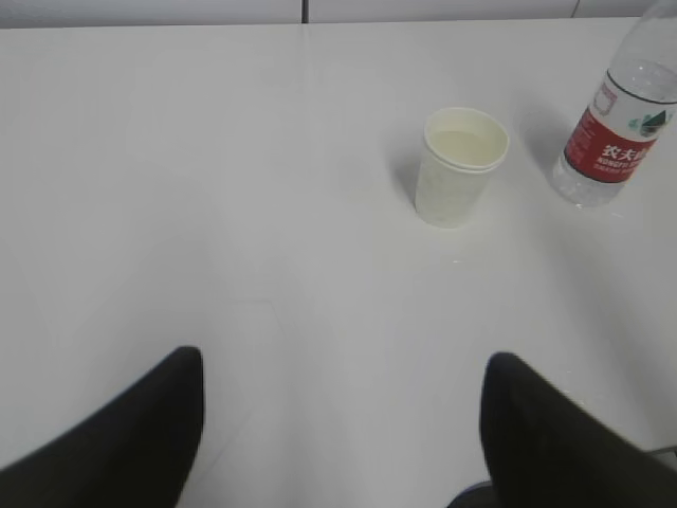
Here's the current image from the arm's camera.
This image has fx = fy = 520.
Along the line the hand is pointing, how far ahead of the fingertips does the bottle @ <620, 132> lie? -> The approach-axis offset between the TCP and the bottle @ <620, 132> is 33.0cm.
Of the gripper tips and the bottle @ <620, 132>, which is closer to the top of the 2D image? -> The bottle @ <620, 132> is closer to the top edge than the gripper tips.
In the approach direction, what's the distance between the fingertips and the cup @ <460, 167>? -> The forward offset of the cup @ <460, 167> from the gripper's fingertips along the tool axis is 30.0cm.
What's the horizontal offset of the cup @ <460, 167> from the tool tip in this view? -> The lateral shift required before the jaws line up with the cup @ <460, 167> is 9.0cm to the right.
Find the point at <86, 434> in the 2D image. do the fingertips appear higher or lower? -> In the 2D image, the fingertips appear higher than the point at <86, 434>.
